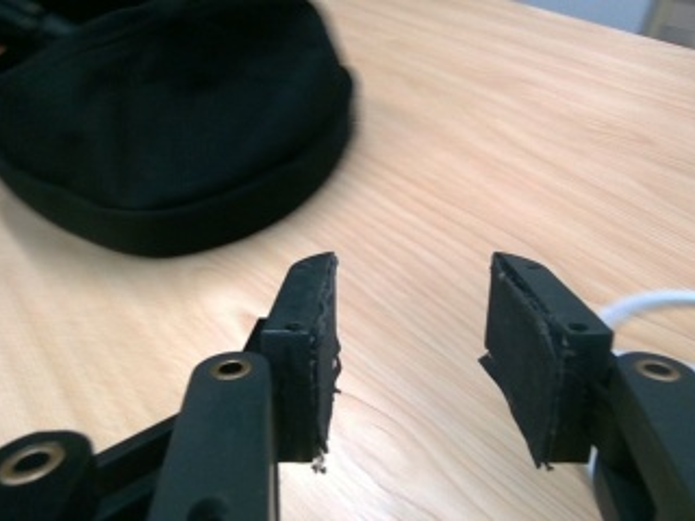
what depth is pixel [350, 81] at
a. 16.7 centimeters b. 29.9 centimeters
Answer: b. 29.9 centimeters
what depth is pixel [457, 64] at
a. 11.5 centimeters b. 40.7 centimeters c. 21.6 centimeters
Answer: b. 40.7 centimeters
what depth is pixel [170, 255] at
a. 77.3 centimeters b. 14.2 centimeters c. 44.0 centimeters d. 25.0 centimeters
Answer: d. 25.0 centimeters
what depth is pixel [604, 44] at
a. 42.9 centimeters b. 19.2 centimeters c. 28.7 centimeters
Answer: a. 42.9 centimeters
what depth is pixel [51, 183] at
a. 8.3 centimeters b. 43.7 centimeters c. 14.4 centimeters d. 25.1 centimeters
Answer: d. 25.1 centimeters
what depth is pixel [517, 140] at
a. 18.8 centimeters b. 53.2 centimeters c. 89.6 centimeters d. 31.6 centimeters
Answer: d. 31.6 centimeters
